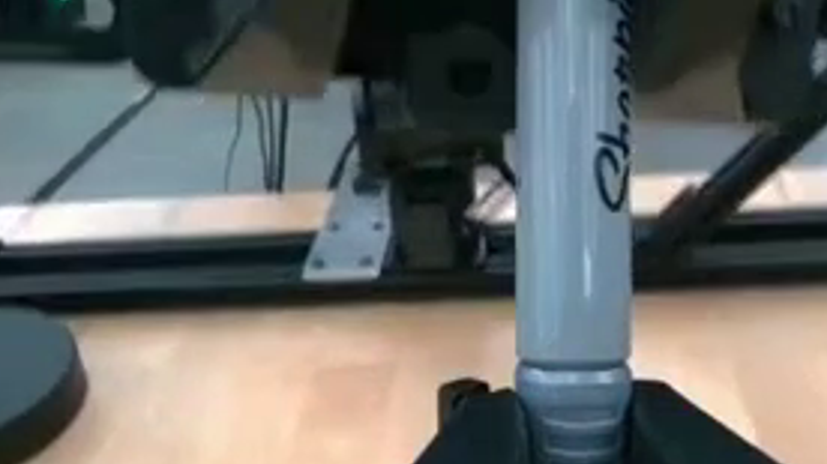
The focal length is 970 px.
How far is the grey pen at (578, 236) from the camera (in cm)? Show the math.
Real size ≈ 1.2 cm
Endpoints: (516, 236), (630, 236)
Apparent size = 630 - 516 = 114 px
Distance from the camera = focal length * real size / apparent size = 970 * 1.2 / 114 = 10.2 cm
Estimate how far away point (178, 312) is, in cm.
63.9
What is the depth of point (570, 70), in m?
0.097
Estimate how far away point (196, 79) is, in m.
0.144
